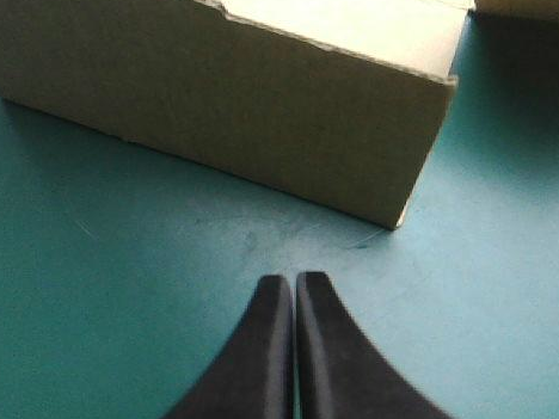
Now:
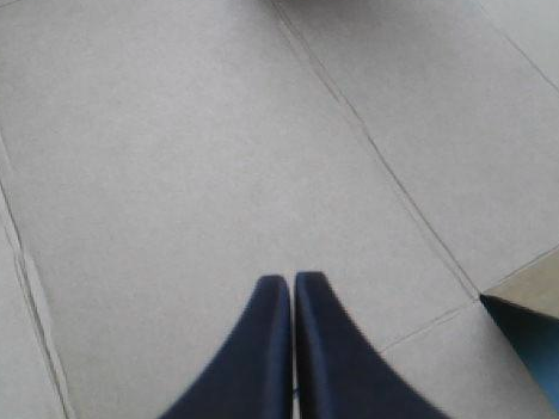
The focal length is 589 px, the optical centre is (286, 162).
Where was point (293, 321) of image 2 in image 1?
on the gripper
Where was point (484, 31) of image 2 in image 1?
out of view
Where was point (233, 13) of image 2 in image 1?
out of view
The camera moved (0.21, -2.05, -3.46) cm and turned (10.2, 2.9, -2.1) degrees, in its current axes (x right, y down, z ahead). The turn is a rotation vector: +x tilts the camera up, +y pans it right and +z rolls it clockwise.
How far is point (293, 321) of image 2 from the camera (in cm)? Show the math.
Same point in image 1: it moves with the camera, so can't triangulate
Estimated depth ≈ 10.1 cm
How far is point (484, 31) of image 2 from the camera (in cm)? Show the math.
Same point in image 1: out of view, so can't triangulate
Estimated depth ≈ 34.5 cm
